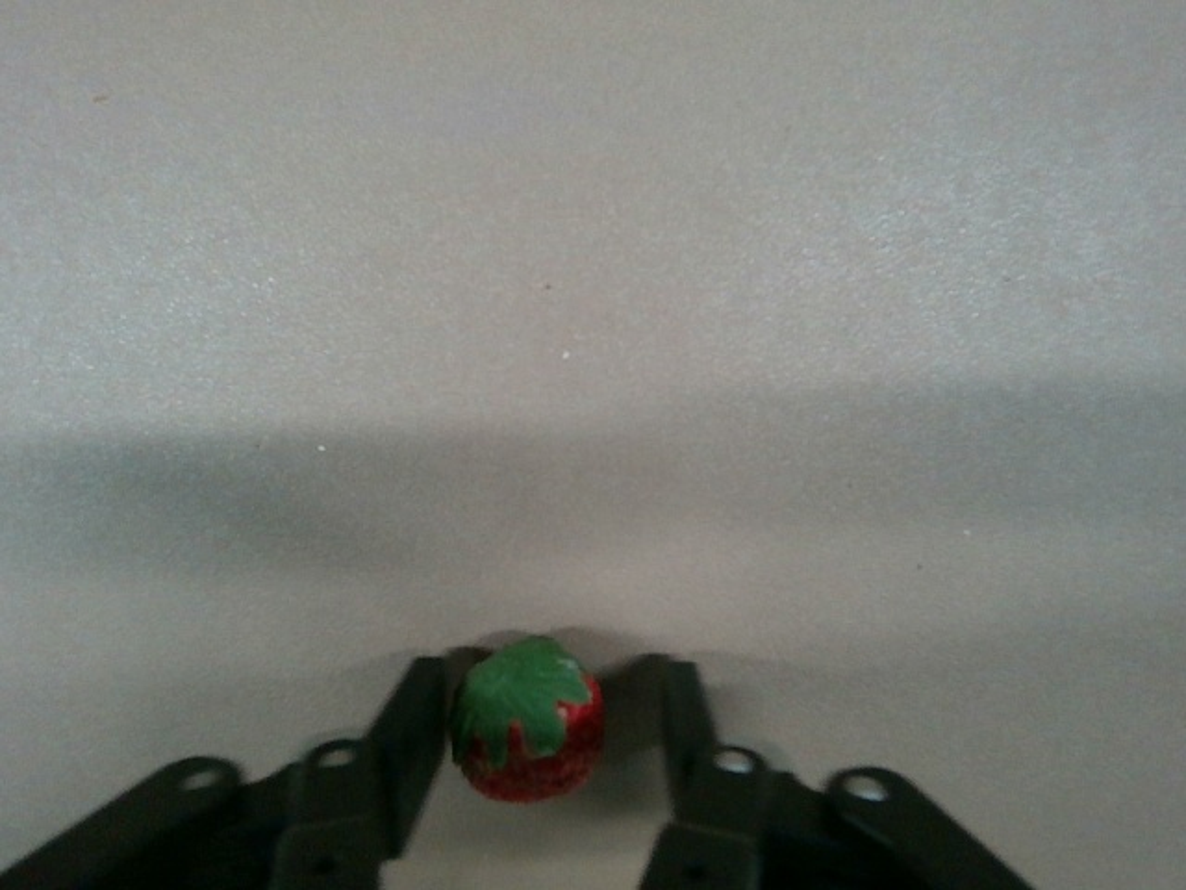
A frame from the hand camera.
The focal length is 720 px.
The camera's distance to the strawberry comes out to 13.3 centimetres.
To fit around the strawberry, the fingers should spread 2.9 centimetres.
